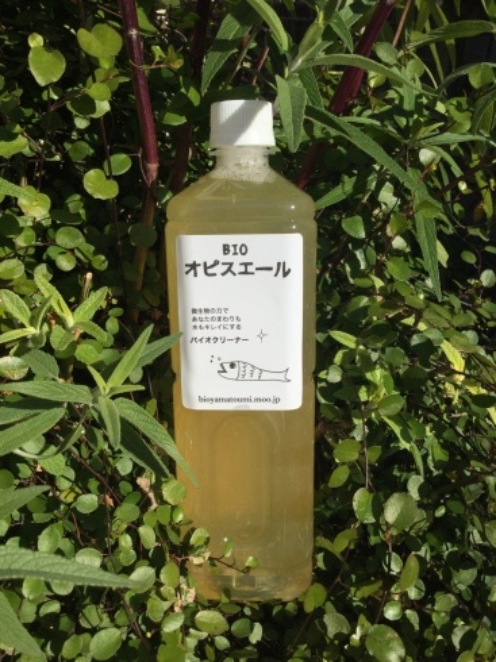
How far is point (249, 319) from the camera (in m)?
0.28
